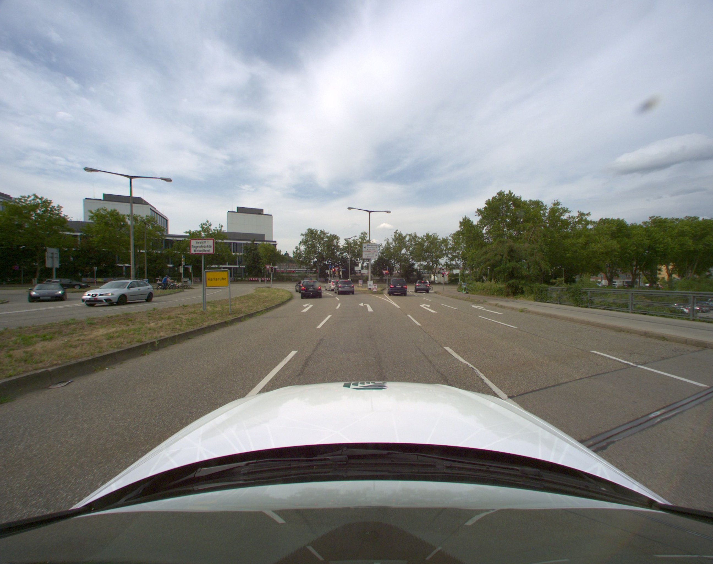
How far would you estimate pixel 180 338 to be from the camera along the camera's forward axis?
6777 millimetres

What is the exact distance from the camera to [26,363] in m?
4.07

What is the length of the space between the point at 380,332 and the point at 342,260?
201ft

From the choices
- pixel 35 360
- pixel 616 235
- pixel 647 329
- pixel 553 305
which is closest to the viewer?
pixel 35 360

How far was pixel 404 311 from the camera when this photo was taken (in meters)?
12.8

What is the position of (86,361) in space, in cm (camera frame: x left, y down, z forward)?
(464, 134, 450)

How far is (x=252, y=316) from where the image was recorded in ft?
37.1

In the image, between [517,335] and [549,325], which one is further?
[549,325]

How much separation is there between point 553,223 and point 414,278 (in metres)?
35.0

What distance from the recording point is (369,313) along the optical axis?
12068 mm

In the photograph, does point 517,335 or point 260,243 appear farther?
point 260,243

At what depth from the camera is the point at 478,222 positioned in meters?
65.5

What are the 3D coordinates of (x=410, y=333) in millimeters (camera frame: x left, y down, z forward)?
(-1397, 1493, 7661)

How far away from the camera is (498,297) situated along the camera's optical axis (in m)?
23.6

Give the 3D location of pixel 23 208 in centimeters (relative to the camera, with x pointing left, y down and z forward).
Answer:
(5199, -1091, 4098)

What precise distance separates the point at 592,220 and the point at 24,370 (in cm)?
8493

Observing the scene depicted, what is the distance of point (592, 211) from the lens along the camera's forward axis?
6493cm

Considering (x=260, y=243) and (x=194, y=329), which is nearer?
(x=194, y=329)

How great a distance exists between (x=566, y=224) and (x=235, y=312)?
225ft

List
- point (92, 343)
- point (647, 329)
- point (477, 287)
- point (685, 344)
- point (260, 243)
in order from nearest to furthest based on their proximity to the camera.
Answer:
1. point (92, 343)
2. point (685, 344)
3. point (647, 329)
4. point (477, 287)
5. point (260, 243)

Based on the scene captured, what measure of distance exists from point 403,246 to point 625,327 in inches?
2550

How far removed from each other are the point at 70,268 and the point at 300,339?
62.5 metres

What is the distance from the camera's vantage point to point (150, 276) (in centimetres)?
5242
